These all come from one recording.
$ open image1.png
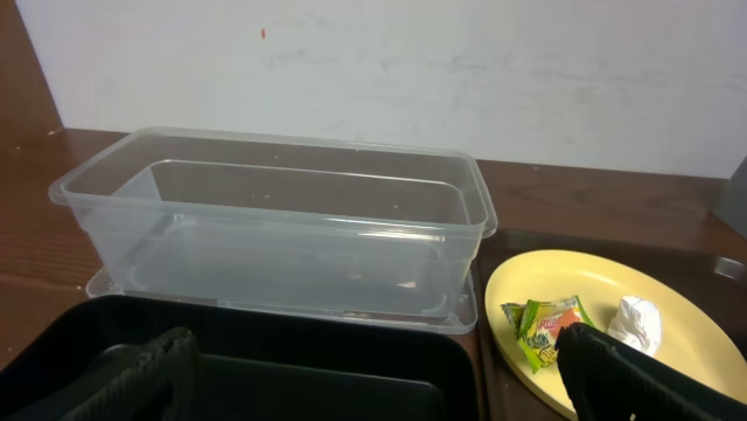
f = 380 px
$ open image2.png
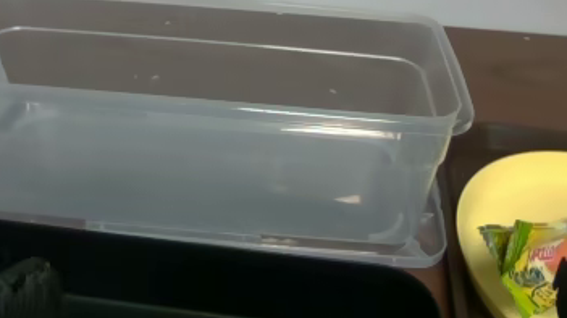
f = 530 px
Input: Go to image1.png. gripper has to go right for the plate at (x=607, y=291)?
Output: yep
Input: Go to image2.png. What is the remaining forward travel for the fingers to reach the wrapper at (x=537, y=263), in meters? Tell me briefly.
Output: Estimated 0.134 m.
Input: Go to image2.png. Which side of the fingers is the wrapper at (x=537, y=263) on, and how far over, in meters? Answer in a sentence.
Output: My estimate is 0.120 m right.
